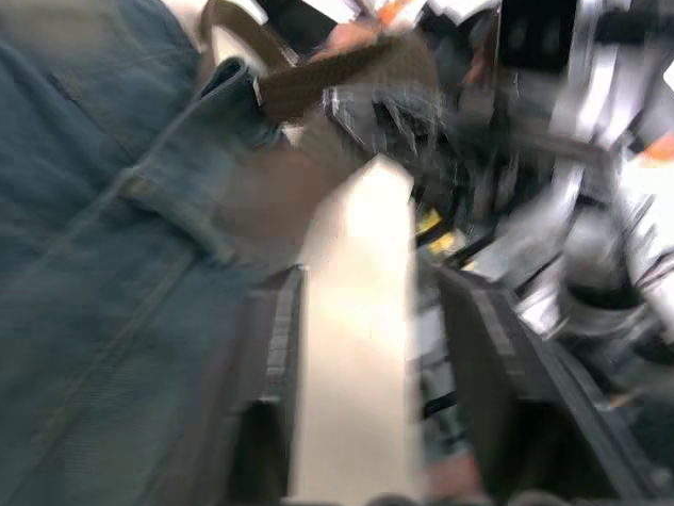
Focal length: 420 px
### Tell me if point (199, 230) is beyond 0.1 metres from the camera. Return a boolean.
True

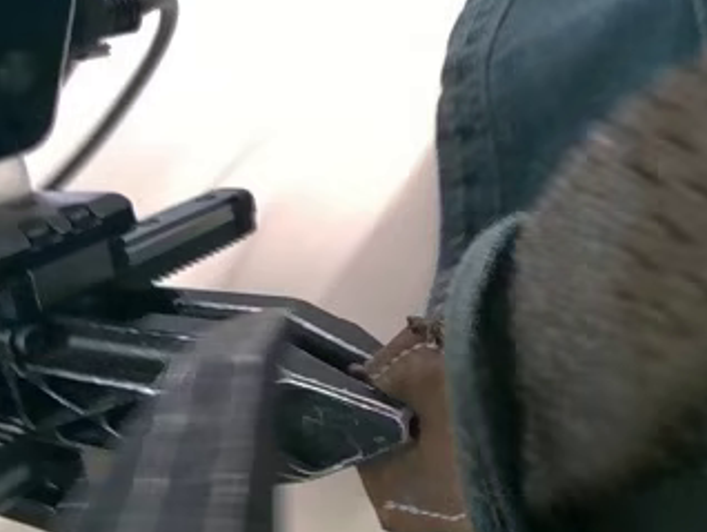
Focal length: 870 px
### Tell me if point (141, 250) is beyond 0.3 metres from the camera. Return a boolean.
False

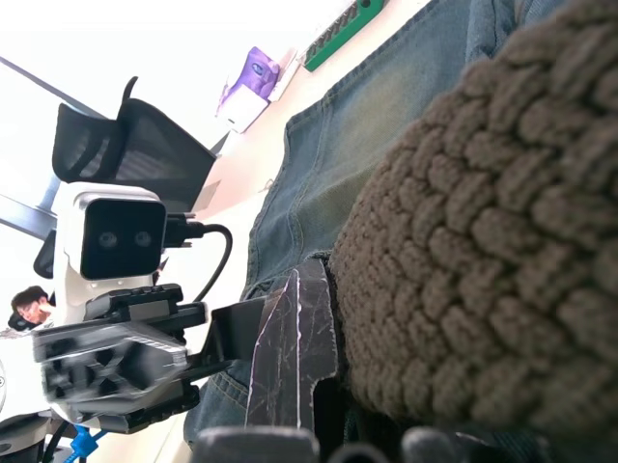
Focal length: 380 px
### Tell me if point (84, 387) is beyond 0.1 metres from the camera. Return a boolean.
True

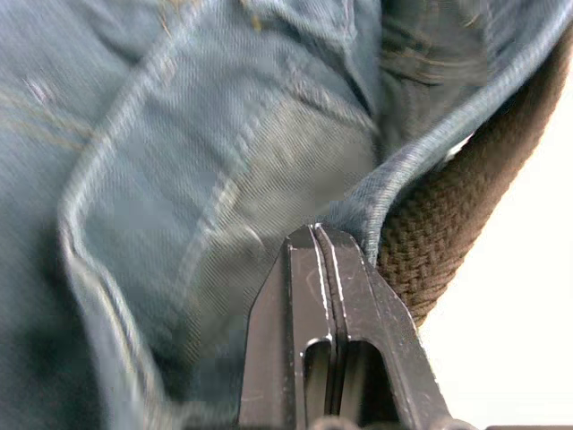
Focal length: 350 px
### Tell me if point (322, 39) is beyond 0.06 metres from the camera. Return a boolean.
True

